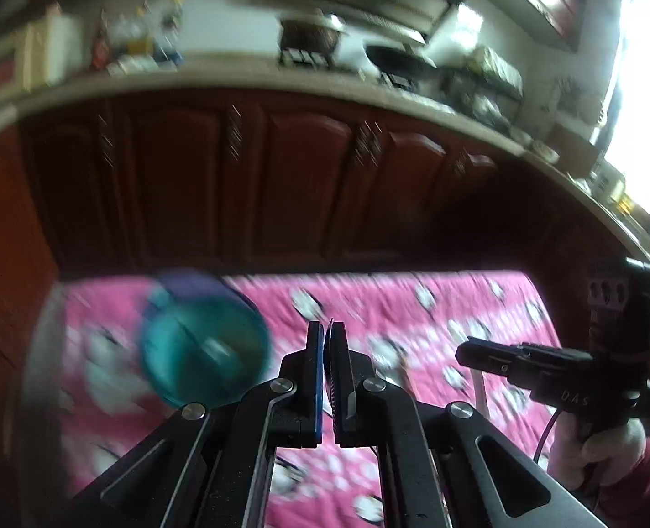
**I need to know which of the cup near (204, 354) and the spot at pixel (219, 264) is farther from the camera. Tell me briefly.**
It's the spot at pixel (219, 264).

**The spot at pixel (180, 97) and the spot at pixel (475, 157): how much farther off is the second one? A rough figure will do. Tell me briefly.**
The gap is 40 cm.

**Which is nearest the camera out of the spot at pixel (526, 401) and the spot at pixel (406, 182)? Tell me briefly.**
It looks like the spot at pixel (526, 401) is nearer.

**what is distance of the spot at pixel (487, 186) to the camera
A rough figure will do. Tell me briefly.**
The spot at pixel (487, 186) sits about 111 cm away.

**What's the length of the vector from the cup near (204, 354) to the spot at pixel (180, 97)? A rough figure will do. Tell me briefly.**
My estimate is 68 cm.

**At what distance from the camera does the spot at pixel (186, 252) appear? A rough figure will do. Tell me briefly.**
The spot at pixel (186, 252) sits about 94 cm away.

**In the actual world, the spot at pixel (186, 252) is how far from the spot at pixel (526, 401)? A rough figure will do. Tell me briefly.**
roughly 108 cm

